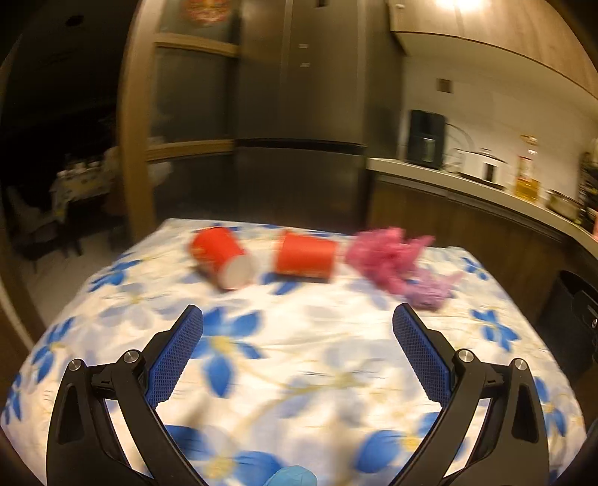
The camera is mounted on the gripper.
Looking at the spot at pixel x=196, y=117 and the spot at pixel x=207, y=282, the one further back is the spot at pixel x=196, y=117.
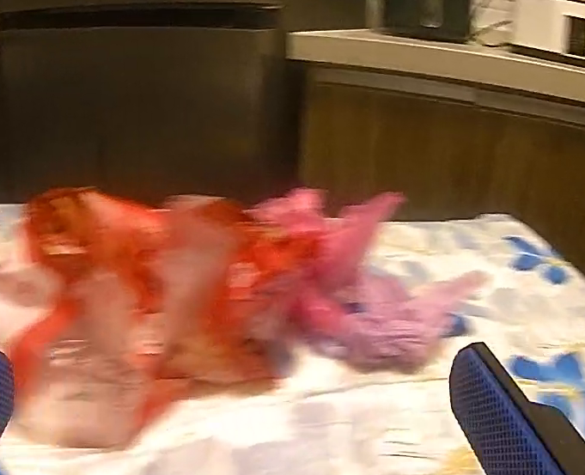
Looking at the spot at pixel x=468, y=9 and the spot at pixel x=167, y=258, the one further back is the spot at pixel x=468, y=9.
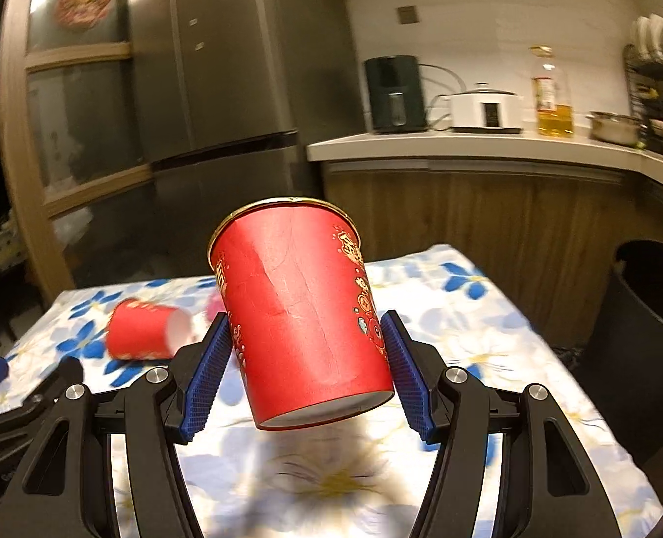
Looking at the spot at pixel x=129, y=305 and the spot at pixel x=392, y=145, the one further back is the spot at pixel x=392, y=145.
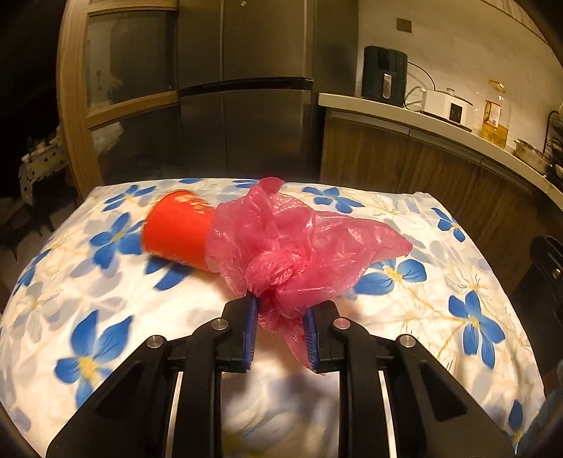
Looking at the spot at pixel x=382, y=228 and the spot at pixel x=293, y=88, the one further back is the spot at pixel x=293, y=88.
